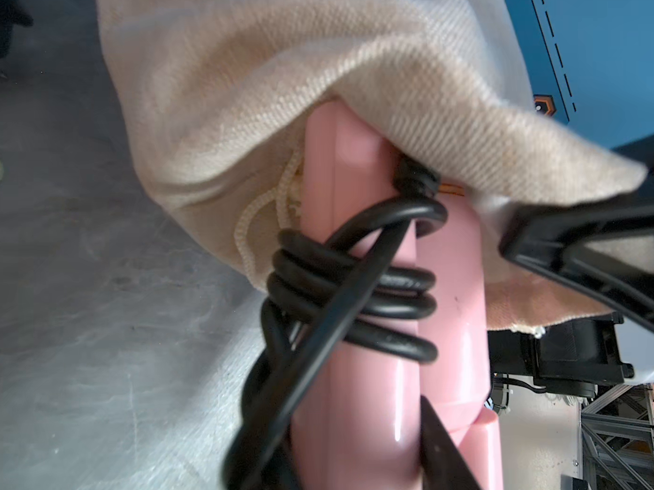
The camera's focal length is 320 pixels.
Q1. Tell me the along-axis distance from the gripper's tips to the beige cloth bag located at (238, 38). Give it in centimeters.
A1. I'd say 2.1 cm.

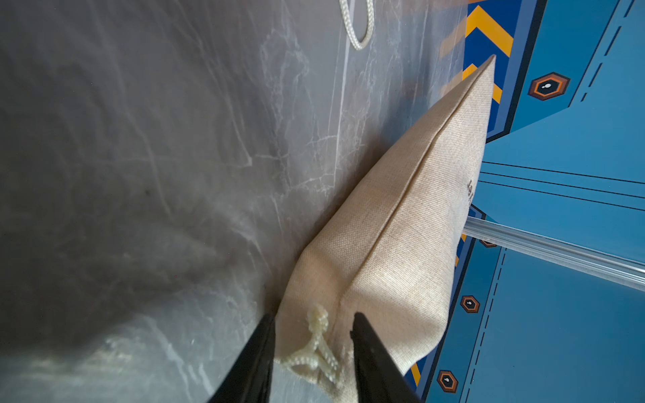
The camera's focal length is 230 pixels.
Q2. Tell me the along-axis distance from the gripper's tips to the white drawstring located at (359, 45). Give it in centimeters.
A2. I'd say 9.4 cm.

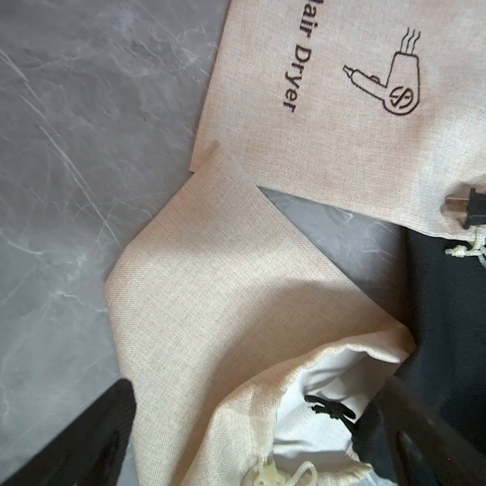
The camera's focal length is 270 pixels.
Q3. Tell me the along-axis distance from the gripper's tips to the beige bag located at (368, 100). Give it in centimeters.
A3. I'd say 17.9 cm.

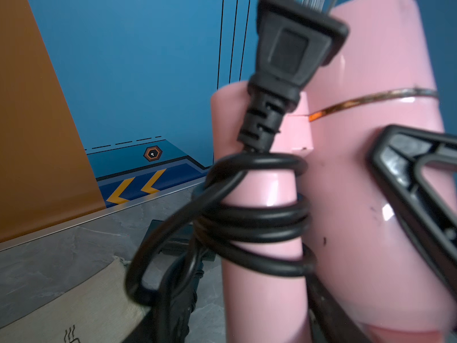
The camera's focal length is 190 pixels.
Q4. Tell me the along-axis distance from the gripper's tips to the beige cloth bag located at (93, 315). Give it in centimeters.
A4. I'd say 12.4 cm.

